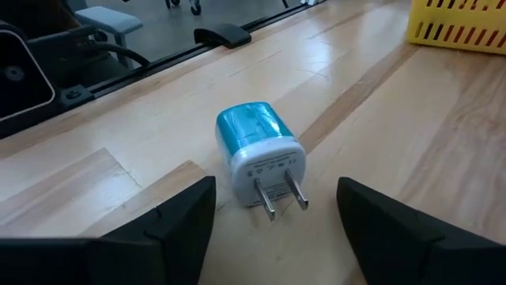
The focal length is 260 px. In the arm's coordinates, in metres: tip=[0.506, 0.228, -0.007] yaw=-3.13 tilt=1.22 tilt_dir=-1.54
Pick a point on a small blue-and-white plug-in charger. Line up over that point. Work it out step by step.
Small blue-and-white plug-in charger: at (257, 150)
Spot straight below the gripper: (278, 187)
Error right in the image ~ -0.008 m
Error up in the image ~ -0.004 m
Image right, in the arm's axes = (cos(yaw), sin(yaw)) = (cos(-3.13), sin(-3.13)) = (-1.000, -0.012)
Image up, in the arm's axes = (-sin(yaw), cos(yaw)) = (0.012, -1.000)
Move = error right * image right + error up * image up = -0.008 * (-1.000, -0.012) + (-0.004) * (0.012, -1.000) = (0.008, 0.004) m
New position = tip + move = (0.506, 0.228) + (0.008, 0.004) = (0.514, 0.232) m
Length of the move = sqrt(0.008**2 + 0.004**2) = 0.009 m
Lined up already (within 0.02 m)? 0.009 < 0.02, so yes
